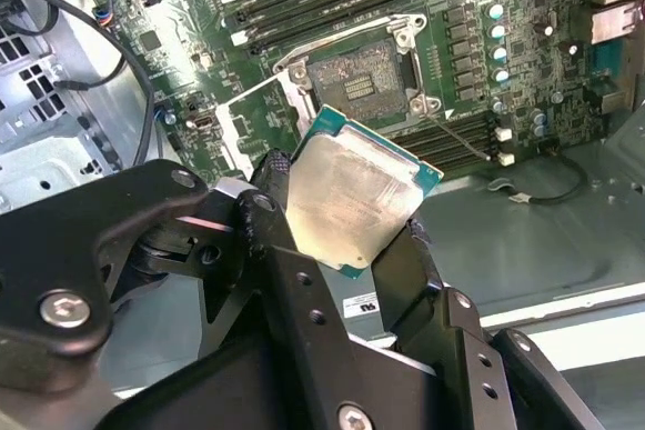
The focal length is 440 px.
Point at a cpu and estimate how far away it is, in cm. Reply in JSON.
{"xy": [354, 206], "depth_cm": 14.3}
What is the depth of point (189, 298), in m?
0.333
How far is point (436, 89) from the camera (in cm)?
30.0
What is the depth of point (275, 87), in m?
0.302
